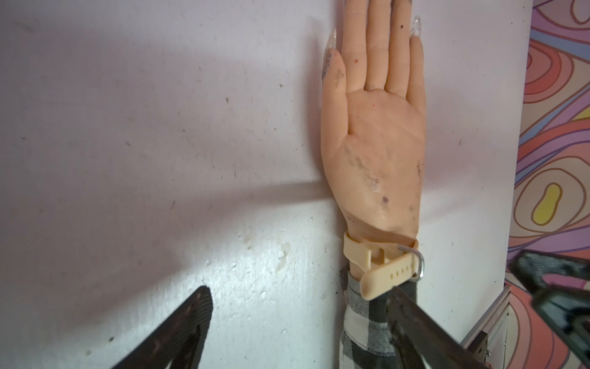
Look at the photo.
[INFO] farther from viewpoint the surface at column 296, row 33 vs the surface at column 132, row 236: surface at column 296, row 33
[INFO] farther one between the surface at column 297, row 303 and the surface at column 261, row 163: surface at column 297, row 303
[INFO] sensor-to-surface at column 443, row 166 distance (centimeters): 26
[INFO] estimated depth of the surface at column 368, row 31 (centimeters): 14
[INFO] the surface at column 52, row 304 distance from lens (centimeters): 8
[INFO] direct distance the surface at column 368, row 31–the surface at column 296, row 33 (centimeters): 6
